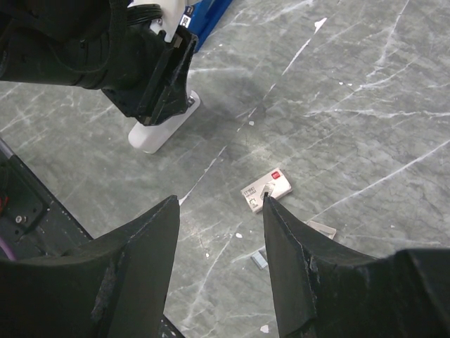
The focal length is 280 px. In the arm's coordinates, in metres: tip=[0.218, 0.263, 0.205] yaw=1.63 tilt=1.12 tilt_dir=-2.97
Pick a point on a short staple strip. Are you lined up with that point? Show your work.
Short staple strip: pixel (259, 259)
Going straight down, the gripper lands at: (265, 218)
Error right in the image ≈ -0.009 m
Error up in the image ≈ -0.048 m
Image right, in the arm's axes = (cos(yaw), sin(yaw)) = (cos(1.63), sin(1.63)) = (-0.059, 0.998)
Image up, in the arm's axes = (-sin(yaw), cos(yaw)) = (-0.998, -0.059)
Move = error right × image right + error up × image up = -0.009 × (-0.059, 0.998) + (-0.048) × (-0.998, -0.059) = (0.048, -0.006) m
Target = tip + move = (0.218, 0.263) + (0.048, -0.006) = (0.266, 0.257) m
Distance to move = √(0.048² + (-0.006)²) = 0.048 m
Lined up (within 0.02 m)? 0.048 ≥ 0.02, so no
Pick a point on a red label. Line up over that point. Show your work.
Red label: pixel (275, 175)
Going straight down, the gripper lands at: (265, 218)
Error right in the image ≈ 0.016 m
Error up in the image ≈ 0.047 m
Image right, in the arm's axes = (cos(yaw), sin(yaw)) = (cos(1.63), sin(1.63)) = (-0.059, 0.998)
Image up, in the arm's axes = (-sin(yaw), cos(yaw)) = (-0.998, -0.059)
Move = error right × image right + error up × image up = 0.016 × (-0.059, 0.998) + 0.047 × (-0.998, -0.059) = (-0.048, 0.013) m
Target = tip + move = (0.218, 0.263) + (-0.048, 0.013) = (0.170, 0.276) m
Distance to move = √((-0.048)² + 0.013²) = 0.050 m
Lined up already (within 0.02 m)? 0.050 ≥ 0.02, so no
